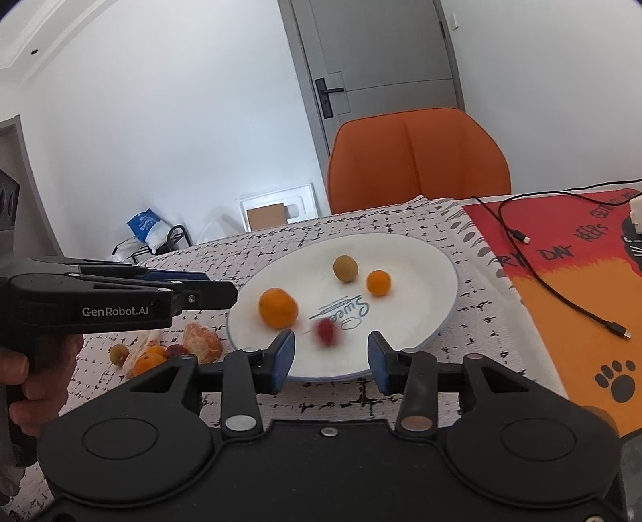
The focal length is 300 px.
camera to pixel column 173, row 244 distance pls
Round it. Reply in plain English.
Depth: 1.8 m.

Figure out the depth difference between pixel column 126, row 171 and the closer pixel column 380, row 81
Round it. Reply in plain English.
That's about 0.3 m.

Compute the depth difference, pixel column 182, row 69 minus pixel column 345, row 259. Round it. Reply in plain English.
Estimated 1.1 m.

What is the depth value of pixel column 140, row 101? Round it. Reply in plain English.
I'd estimate 1.5 m.

